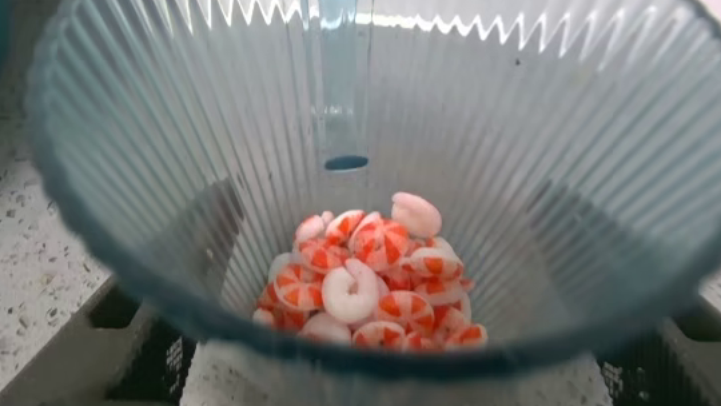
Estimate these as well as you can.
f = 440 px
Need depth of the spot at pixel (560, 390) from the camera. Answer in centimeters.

~13.0 cm

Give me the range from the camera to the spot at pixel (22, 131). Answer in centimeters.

~17.9 cm

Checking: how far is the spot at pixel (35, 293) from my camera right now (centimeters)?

~13.9 cm

